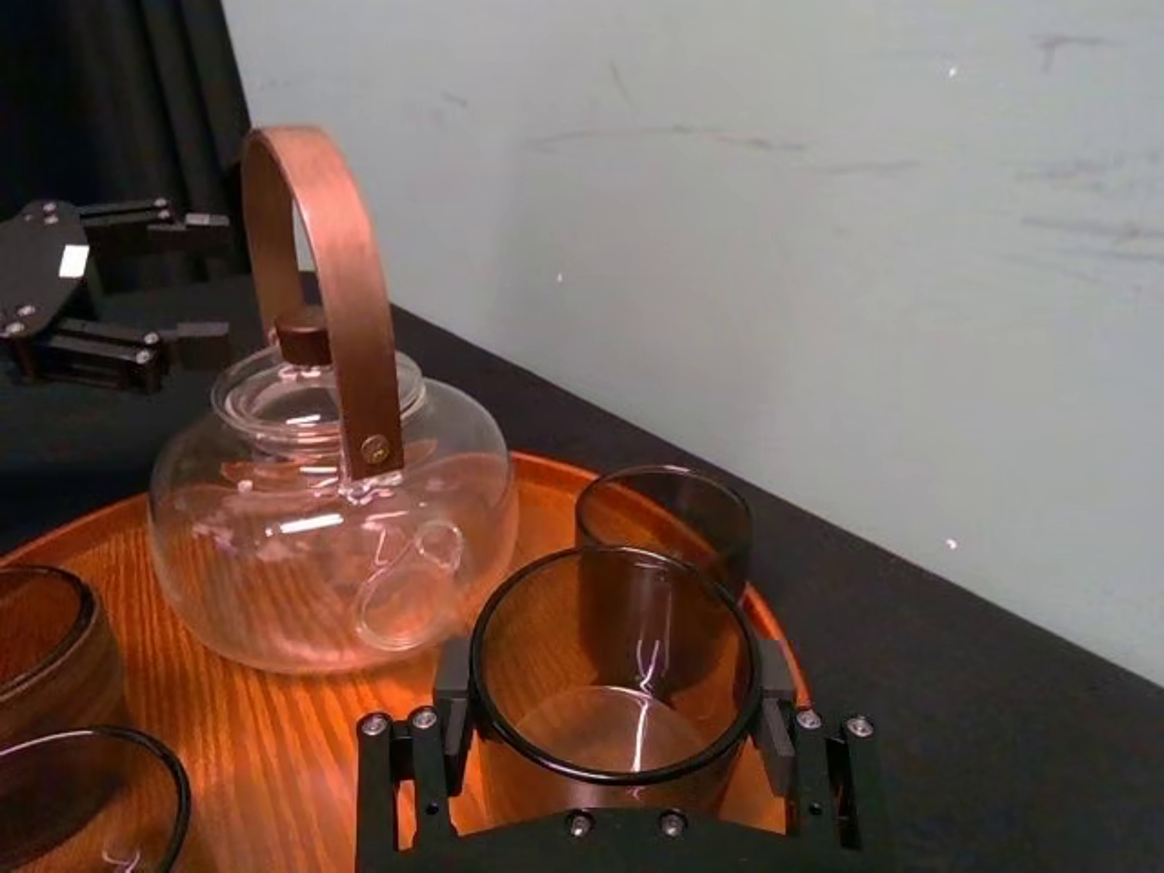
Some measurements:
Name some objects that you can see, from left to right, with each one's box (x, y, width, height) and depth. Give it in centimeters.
round wooden tray: [0, 453, 784, 418], 24.0 cm
clear glass teapot: [149, 127, 368, 546], 24.6 cm

